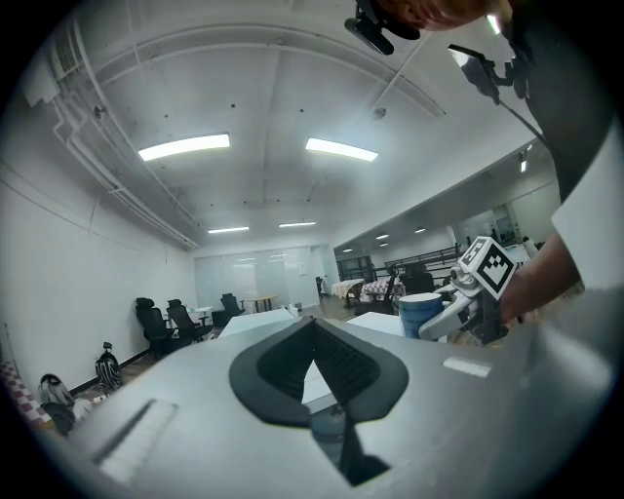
- lens-to-cup distance: 0.20 metres
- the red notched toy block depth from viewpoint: Not in view
